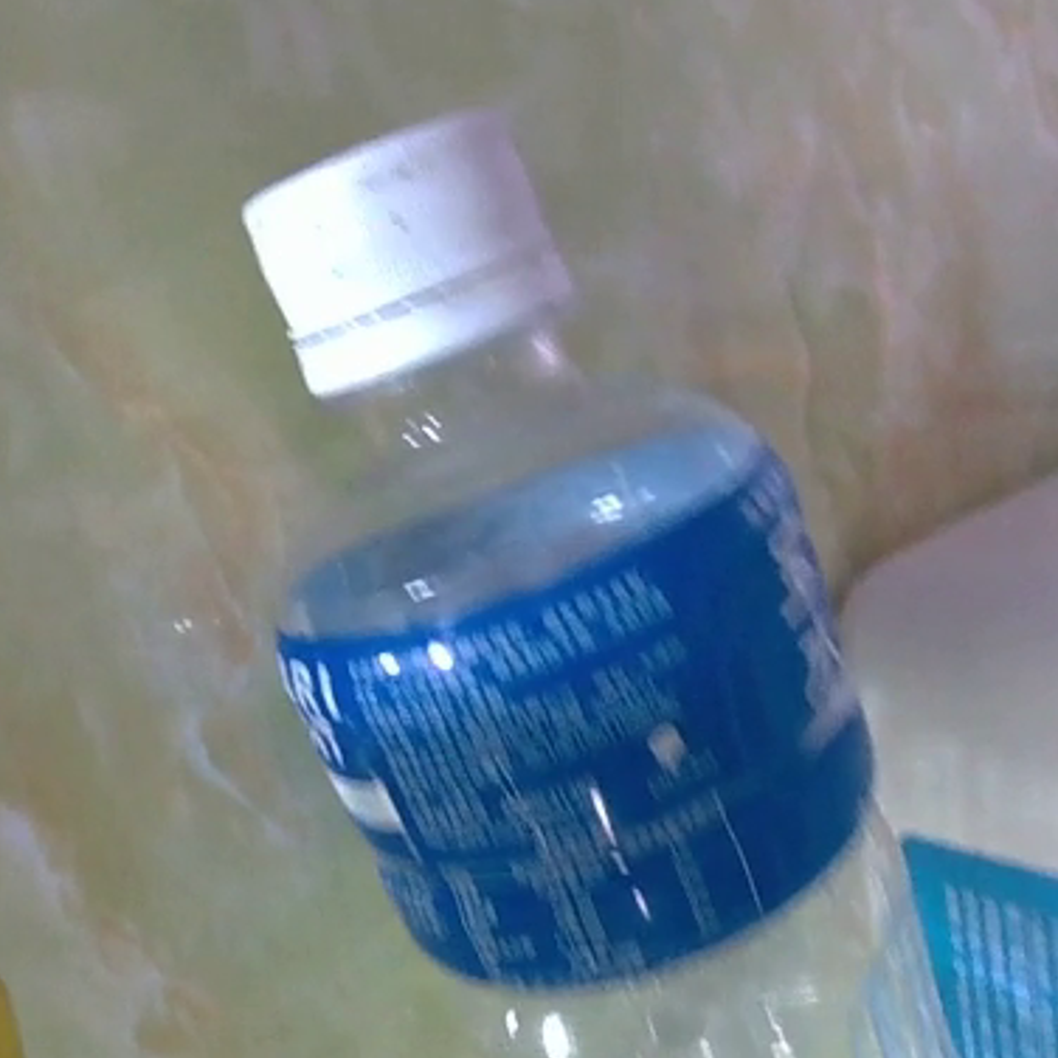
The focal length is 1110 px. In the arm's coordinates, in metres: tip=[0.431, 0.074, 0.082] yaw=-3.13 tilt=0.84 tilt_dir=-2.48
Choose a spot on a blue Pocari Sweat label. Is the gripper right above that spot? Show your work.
Blue Pocari Sweat label: at (597, 772)
Going straight down, the gripper lands at: (228, 827)
Offset right in the picture ≈ 0.015 m
Offset up in the picture ≈ 0.013 m
Picture right, in the arm's axes = (cos(yaw), sin(yaw)) = (cos(-3.13), sin(-3.13)) = (-1.000, -0.012)
Picture up, in the arm's axes = (-sin(yaw), cos(yaw)) = (0.012, -1.000)
Move = offset right × picture right + offset up × picture up = 0.015 × (-1.000, -0.012) + 0.013 × (0.012, -1.000) = (-0.015, -0.013) m
Goal = tip + move = (0.431, 0.074) + (-0.015, -0.013) = (0.416, 0.061) m
Length of the move = √((-0.015)² + (-0.013)²) = 0.01985 m
Lined up (within 0.02 m)? 0.01985 < 0.02, so yes
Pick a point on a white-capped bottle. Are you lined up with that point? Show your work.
White-capped bottle: at (566, 682)
Going straight down, the gripper lands at: (228, 827)
Offset right in the picture ≈ 0.012 m
Offset up in the picture ≈ 0.022 m
Picture right, in the arm's axes = (cos(yaw), sin(yaw)) = (cos(-3.13), sin(-3.13)) = (-1.000, -0.012)
Picture up, in the arm's axes = (-sin(yaw), cos(yaw)) = (0.012, -1.000)
Move = offset right × picture right + offset up × picture up = 0.012 × (-1.000, -0.012) + 0.022 × (0.012, -1.000) = (-0.012, -0.022) m
Goal = tip + move = (0.431, 0.074) + (-0.012, -0.022) = (0.419, 0.052) m
Length of the move = √((-0.012)² + (-0.022)²) = 0.025 m
Lined up (within 0.02 m)? 0.025 ≥ 0.02, so no
